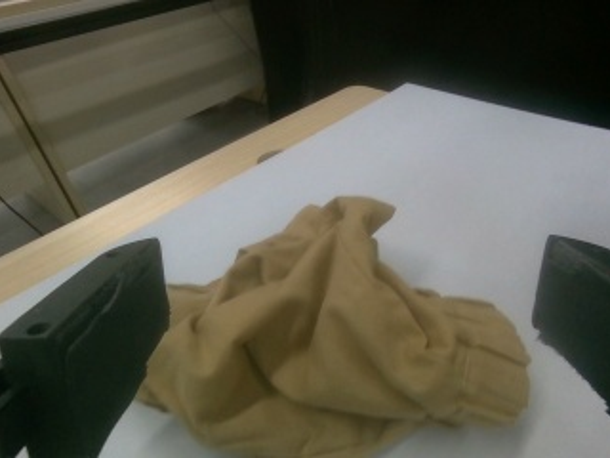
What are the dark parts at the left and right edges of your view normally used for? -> They are gripper fingers, used for grasping and holding objects.
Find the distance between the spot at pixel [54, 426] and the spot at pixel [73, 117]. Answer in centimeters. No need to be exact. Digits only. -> 146
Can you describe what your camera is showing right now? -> A crumpled tan piece of fabric lies on a white surface with a light wooden edge, between two dark gripper fingers.
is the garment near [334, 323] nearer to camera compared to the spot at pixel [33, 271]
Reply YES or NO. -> YES
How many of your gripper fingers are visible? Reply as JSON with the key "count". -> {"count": 2}
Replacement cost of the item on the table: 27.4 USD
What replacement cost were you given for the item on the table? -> 27.4 USD
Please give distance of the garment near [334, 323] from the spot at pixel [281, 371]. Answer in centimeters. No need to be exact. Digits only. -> 4
